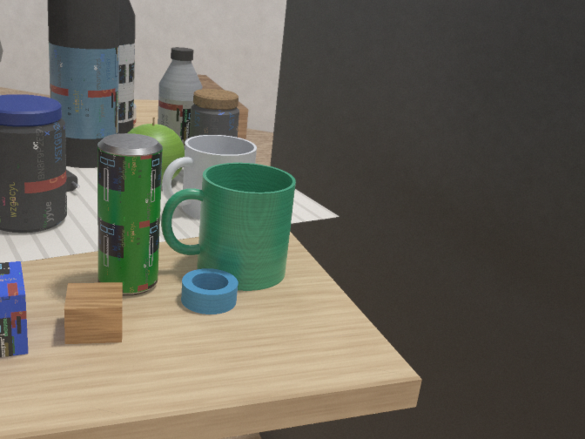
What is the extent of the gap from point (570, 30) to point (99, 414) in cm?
54.5

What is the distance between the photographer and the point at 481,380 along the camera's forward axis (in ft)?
2.63

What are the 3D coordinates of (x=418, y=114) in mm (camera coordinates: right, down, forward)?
(168, -140, 901)

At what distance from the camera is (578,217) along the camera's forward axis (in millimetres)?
653

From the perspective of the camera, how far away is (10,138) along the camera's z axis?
2.069ft

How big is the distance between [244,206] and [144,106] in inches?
27.87

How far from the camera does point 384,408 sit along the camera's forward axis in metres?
0.52

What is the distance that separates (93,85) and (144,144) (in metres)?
0.34

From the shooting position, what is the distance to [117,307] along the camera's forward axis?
1.652 feet

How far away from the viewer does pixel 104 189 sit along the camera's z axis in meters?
0.55

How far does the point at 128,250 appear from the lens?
0.56m

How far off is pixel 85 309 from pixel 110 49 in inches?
17.76

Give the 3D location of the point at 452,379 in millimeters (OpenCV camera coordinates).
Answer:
(202, 203, 856)

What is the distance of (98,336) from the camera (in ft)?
1.67

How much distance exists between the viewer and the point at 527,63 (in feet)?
2.32

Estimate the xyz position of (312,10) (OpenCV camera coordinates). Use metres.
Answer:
(0.035, -0.374, 1.203)

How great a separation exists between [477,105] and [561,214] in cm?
17.8
